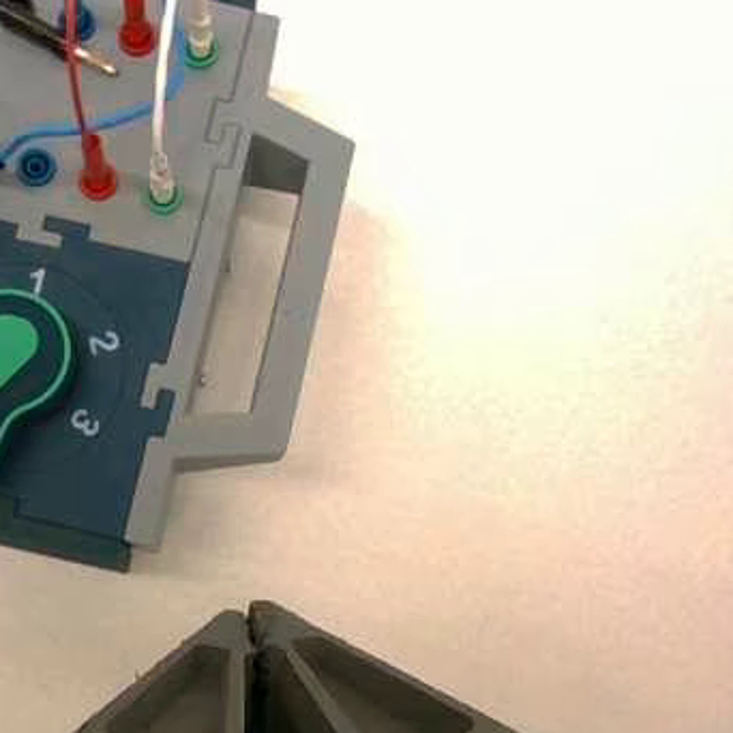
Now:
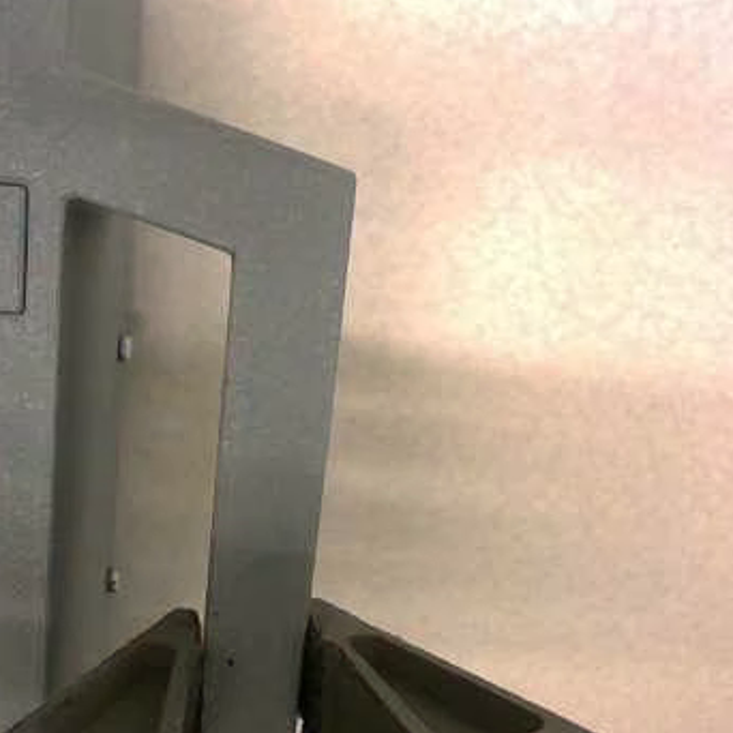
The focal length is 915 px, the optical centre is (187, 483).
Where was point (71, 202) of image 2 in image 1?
[253, 135]
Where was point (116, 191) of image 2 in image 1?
[271, 133]
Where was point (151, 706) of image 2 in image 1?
on the gripper
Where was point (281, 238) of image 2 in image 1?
[325, 156]
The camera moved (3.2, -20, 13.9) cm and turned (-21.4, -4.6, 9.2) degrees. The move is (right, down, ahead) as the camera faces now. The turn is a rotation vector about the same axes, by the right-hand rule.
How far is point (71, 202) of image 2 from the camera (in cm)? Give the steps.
In image 1: (253, 135)
Lens distortion: small
With the camera's turn undone = (253, 135) rotated by (21.4, 4.6, -9.2) degrees = (251, -367)
Disparity in y = -367 − 202 = -569 px
Pixels from centre = -367 − 483 = -850 px
Depth = (focal length × move down − pixels from centre × move ahead) / disparity = (915 × (-20) − (-850) × 13.9) / (-569) = (-18300 − (-11815)) / (-569) = -6485 / (-569) = 11.4 cm
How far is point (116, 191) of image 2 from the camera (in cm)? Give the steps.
In image 1: (271, 133)
Lens distortion: small
With the camera's turn undone = (271, 133) rotated by (21.4, 4.6, -9.2) degrees = (273, -376)
Disparity in y = -376 − 191 = -567 px
Pixels from centre = -376 − 483 = -859 px
Depth = (focal length × move down − pixels from centre × move ahead) / disparity = (915 × (-20) − (-859) × 13.9) / (-567) = (-18300 − (-11940.1)) / (-567) = -6359.9 / (-567) = 11.2 cm
